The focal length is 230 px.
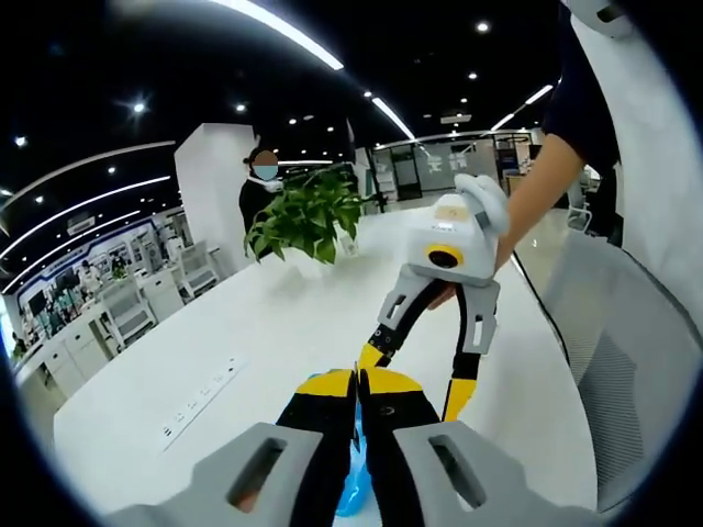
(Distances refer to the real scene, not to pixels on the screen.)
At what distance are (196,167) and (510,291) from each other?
368.0 centimetres

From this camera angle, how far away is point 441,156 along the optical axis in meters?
4.961

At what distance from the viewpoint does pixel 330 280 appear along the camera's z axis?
731 mm

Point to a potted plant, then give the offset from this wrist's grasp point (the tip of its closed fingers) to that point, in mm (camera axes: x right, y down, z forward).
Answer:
(309, 214), offset (-135, -197, 516)

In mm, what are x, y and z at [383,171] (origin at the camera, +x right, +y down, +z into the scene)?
(666, -2219, 5249)

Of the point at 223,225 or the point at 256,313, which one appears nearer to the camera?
the point at 256,313

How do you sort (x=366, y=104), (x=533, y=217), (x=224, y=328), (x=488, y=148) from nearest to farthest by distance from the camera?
(x=533, y=217) < (x=224, y=328) < (x=366, y=104) < (x=488, y=148)

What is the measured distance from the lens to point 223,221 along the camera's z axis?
104.71 inches

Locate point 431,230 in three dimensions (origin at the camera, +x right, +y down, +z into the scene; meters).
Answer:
(0.051, -0.023, 0.152)

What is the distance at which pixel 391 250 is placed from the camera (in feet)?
2.877

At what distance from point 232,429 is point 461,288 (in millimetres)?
361

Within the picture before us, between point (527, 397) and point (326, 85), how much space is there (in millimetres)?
3946

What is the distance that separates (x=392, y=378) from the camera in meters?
0.091

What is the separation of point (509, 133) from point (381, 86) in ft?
12.161

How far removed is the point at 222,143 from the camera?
261.0cm

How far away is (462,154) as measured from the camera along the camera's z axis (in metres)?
4.807

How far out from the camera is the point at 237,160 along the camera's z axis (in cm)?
288.1

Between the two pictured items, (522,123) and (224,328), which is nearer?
(224,328)
